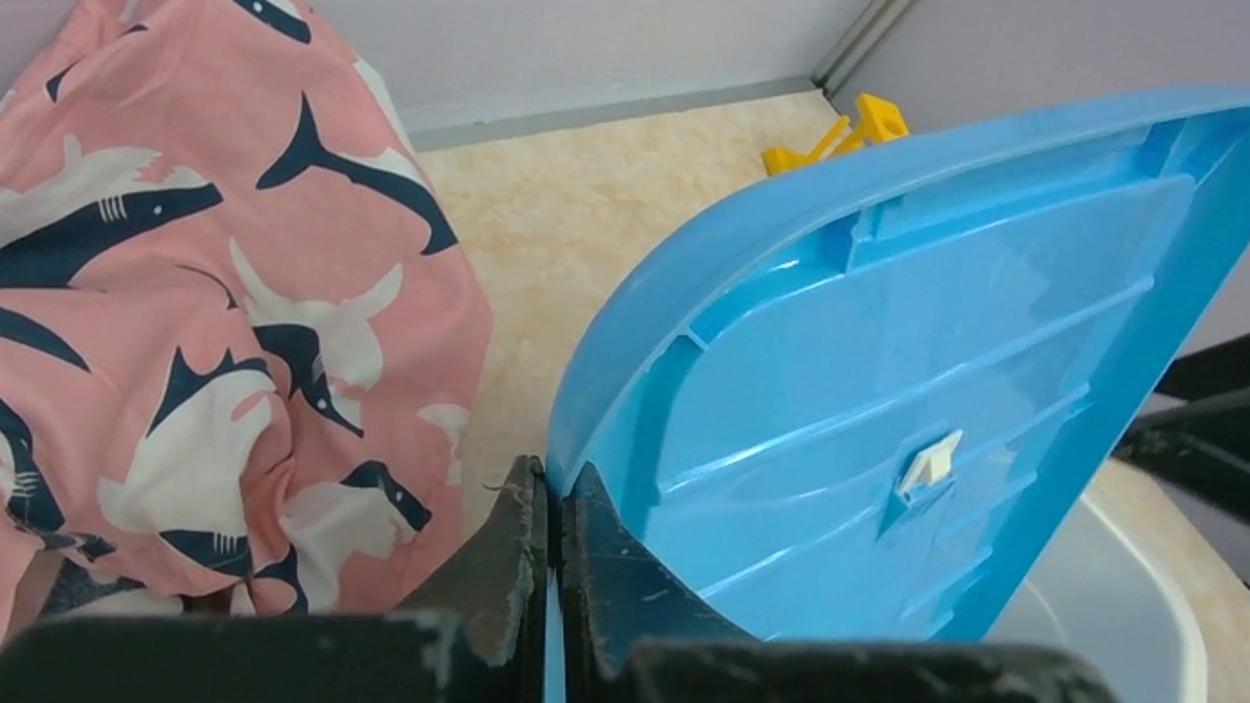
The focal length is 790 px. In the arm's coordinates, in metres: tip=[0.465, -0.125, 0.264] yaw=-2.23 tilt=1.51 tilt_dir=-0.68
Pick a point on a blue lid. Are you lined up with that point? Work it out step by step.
Blue lid: pixel (868, 366)
Going straight down, the gripper lands at: (558, 482)
Offset right in the picture ~ 0.063 m
Offset up in the picture ~ 0.030 m
Picture right, in the arm's axes = (cos(yaw), sin(yaw)) = (cos(-2.23), sin(-2.23)) = (-0.612, -0.790)
Picture up, in the arm's axes = (-sin(yaw), cos(yaw)) = (0.790, -0.612)
Move = offset right * picture right + offset up * picture up = 0.063 * (-0.612, -0.790) + 0.030 * (0.790, -0.612) = (-0.015, -0.068) m
Target = tip + move = (0.465, -0.125) + (-0.015, -0.068) = (0.450, -0.193) m
Distance to move = sqrt((-0.015)**2 + (-0.068)**2) = 0.070 m
Lined up (within 0.02 m)? 0.070 >= 0.02, so no
